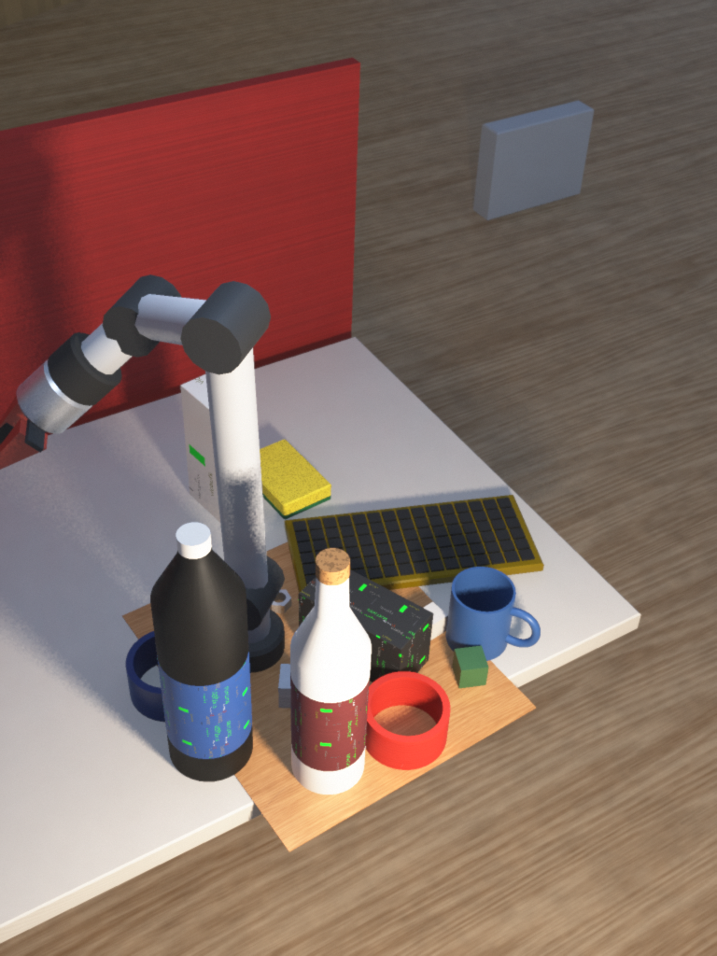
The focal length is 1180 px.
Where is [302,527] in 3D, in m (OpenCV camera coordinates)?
(-0.070, 0.061, 1.474)

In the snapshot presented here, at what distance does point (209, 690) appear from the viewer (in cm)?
111.5

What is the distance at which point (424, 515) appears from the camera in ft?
4.909

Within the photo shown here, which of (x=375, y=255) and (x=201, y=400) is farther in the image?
(x=375, y=255)

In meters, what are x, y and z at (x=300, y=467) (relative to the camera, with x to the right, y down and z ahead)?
(-0.076, -0.014, 1.547)

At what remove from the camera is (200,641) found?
3.504 feet

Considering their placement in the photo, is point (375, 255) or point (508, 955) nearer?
point (508, 955)

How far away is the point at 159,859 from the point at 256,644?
25.2 cm

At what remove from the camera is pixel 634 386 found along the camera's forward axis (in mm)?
2829

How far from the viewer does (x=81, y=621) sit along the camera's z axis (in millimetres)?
1371

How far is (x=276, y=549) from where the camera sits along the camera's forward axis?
1.467m

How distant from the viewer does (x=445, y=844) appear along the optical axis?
1.893 m

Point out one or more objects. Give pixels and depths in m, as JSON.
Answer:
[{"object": "mug", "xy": [485, 625], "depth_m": 1.301}, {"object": "keyboard", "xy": [418, 541], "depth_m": 1.461}]

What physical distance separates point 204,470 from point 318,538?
0.541 feet

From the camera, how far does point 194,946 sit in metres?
1.753

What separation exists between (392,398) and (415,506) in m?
0.248

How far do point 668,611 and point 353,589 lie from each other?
1.158 meters

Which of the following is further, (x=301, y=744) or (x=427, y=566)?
(x=427, y=566)
